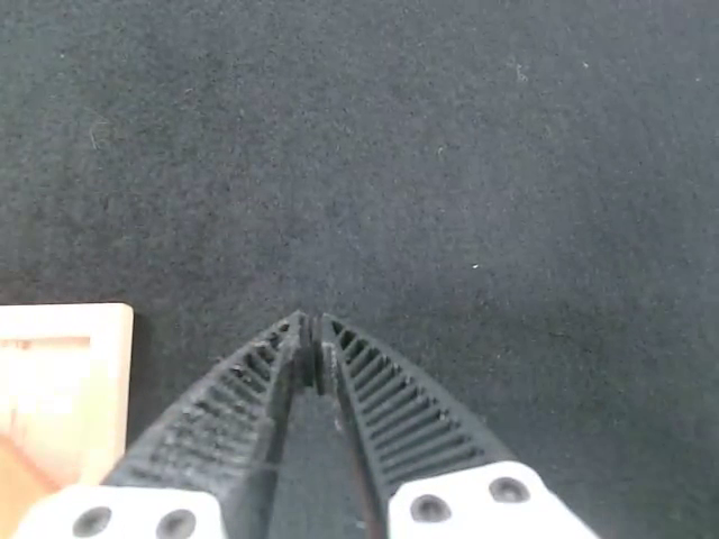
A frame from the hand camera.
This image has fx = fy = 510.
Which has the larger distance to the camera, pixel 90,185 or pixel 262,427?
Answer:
pixel 90,185
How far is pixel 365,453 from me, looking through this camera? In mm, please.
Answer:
90
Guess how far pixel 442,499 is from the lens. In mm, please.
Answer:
77
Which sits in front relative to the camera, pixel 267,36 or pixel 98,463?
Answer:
pixel 98,463
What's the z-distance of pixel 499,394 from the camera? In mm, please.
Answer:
168
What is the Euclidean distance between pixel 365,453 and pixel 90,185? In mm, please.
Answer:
148
